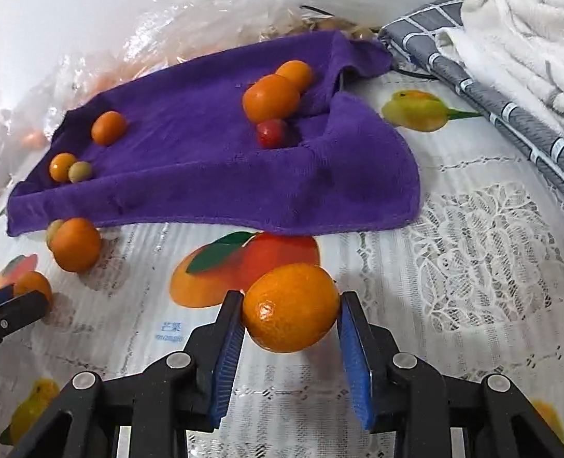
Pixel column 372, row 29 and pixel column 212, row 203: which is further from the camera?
pixel column 372, row 29
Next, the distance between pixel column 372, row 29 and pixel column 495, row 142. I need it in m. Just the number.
0.234
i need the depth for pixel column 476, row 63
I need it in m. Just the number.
0.167
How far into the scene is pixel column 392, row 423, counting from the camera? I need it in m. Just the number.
0.062
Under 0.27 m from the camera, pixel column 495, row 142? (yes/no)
yes
